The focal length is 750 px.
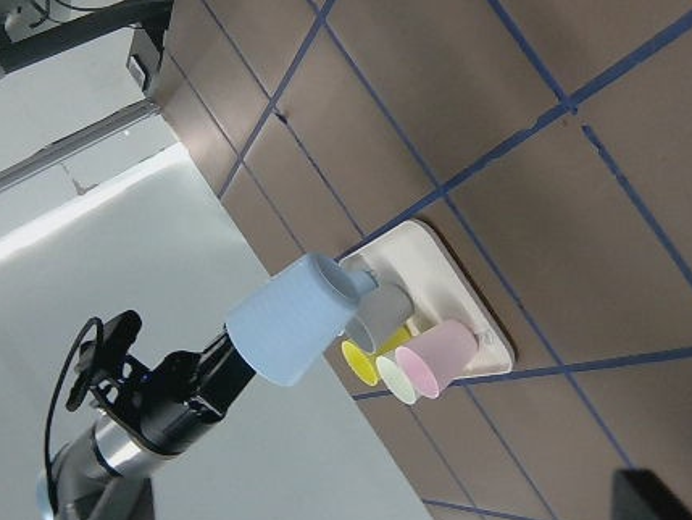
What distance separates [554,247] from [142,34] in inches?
37.21

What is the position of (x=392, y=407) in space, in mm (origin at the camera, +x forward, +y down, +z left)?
(1348, 261, -82)

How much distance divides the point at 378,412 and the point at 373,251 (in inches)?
18.79

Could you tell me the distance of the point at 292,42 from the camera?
926mm

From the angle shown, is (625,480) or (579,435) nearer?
(625,480)

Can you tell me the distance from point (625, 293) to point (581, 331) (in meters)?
0.099

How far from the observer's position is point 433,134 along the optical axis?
79.5 cm

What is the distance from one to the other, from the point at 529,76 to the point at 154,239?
2.067 meters

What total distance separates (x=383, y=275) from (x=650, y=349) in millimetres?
437

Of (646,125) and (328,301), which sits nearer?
(646,125)

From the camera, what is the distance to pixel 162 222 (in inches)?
100.52

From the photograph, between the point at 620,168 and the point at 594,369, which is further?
the point at 594,369

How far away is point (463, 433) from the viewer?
1161 millimetres

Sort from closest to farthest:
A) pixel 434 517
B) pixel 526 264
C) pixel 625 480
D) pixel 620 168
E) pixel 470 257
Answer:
pixel 625 480
pixel 620 168
pixel 526 264
pixel 470 257
pixel 434 517

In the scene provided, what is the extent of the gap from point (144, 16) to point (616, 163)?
911 millimetres

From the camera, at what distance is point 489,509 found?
1.244m

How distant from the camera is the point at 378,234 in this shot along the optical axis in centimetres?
102.9

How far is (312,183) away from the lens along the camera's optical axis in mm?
1105

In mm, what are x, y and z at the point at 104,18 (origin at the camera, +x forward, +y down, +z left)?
(1221, -402, 403)

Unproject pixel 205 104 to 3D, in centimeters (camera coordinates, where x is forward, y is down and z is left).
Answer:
(127.1, -26.8, 24.1)

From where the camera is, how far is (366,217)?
1.025 meters

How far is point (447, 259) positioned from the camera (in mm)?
906

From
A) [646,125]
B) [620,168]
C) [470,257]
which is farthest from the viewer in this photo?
[470,257]
